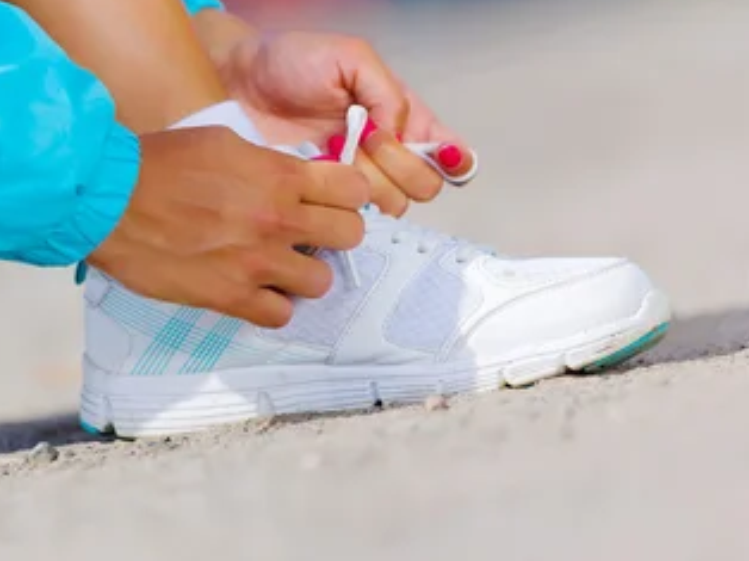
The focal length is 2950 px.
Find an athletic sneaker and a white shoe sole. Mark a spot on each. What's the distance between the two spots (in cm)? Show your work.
Athletic sneaker: pixel (363, 337), depth ≈ 132.1 cm
White shoe sole: pixel (344, 383), depth ≈ 132.5 cm
Offset in the image plane ≈ 2.2 cm
Depth offset = 132.5 - 132.1 = 0.4 cm
Distance = √(offset in the image plane² + depth offset²) = √(2.2² + 0.4²) = 2.2 cm
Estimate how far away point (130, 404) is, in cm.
133.1
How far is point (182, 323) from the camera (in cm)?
131.6
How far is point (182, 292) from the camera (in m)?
1.29
